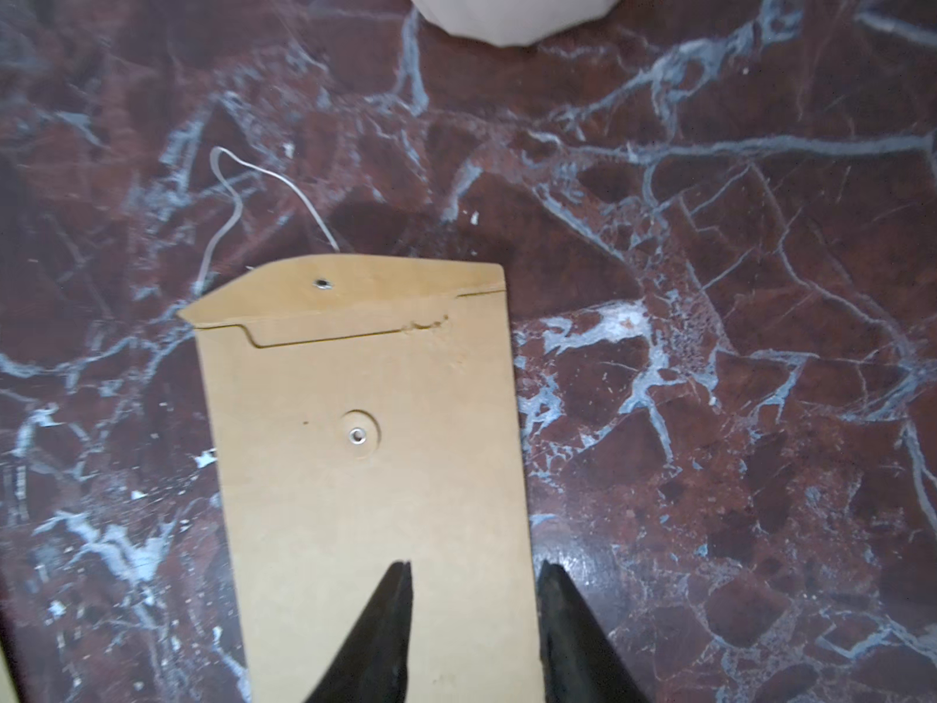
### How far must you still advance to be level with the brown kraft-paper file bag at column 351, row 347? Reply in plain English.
Only counting the approach direction, the brown kraft-paper file bag at column 351, row 347 is forward of the fingertip plane by 126 millimetres.

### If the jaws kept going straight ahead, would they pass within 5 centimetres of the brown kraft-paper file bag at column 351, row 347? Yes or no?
no

